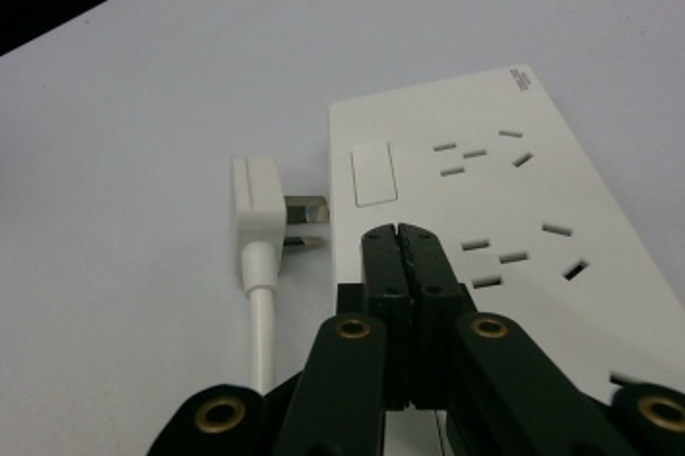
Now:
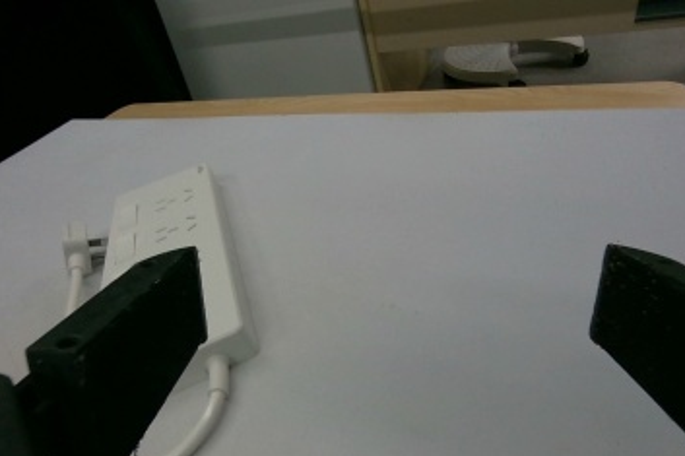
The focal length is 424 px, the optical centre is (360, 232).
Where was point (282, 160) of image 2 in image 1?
[679, 87]
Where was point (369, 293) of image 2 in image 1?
out of view
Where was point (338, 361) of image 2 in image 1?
out of view
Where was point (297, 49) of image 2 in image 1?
out of view
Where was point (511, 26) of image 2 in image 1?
out of view
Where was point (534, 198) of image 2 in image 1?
out of view
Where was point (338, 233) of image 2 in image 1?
out of view
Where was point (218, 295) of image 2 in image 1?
out of view
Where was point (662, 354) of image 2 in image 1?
on the gripper
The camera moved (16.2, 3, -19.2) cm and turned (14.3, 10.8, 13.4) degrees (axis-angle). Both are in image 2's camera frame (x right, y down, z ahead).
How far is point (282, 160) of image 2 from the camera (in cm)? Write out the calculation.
Same point in image 1: (679, 87)
Lens distortion: small
Corrected for the turn = (679, 87) rotated by (-14.3, -10.8, -13.4) degrees = (531, 157)
Shift in x = 531 − 282 = 249 px
Pixels from centre = 531 − 360 = 171 px
Depth = (focal length × move right − pixels from centre × move ahead) ÷ shift = (424 × 16.2 − 171 × (-19.2)) ÷ 249 = (6868.8 − (-3283.2)) ÷ 249 = 10152 ÷ 249 = 40.8 cm
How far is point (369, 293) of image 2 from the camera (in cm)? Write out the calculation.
Same point in image 1: out of view, so can't triangulate
Depth by eye ≈ 25.5 cm
